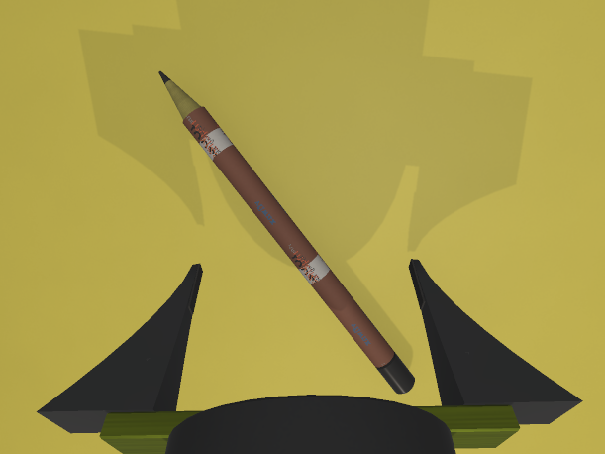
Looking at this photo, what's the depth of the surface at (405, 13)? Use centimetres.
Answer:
That's 12.1 cm.
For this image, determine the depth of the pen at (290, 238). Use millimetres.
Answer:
Depth: 131 mm.
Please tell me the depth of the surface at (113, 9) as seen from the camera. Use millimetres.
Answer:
That's 129 mm.
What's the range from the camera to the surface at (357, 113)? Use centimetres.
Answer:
12.9 cm from the camera.
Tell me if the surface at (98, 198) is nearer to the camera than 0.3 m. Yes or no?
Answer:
Yes
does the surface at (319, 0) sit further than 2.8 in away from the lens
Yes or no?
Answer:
Yes
